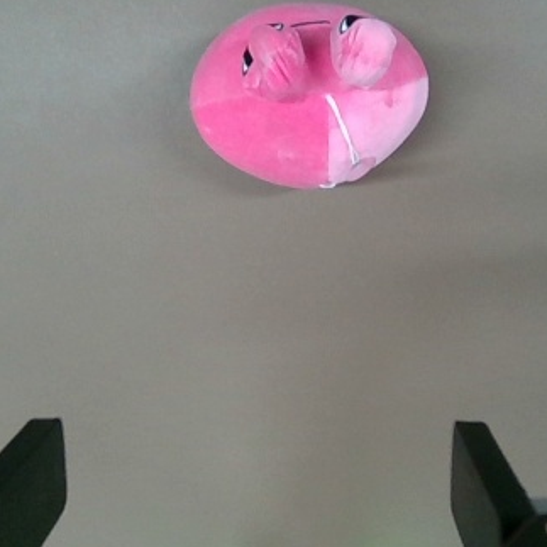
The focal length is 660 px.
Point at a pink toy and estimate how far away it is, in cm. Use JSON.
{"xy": [309, 97], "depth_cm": 46.5}
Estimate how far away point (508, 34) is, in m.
0.60
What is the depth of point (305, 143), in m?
0.49
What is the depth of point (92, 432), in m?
0.67
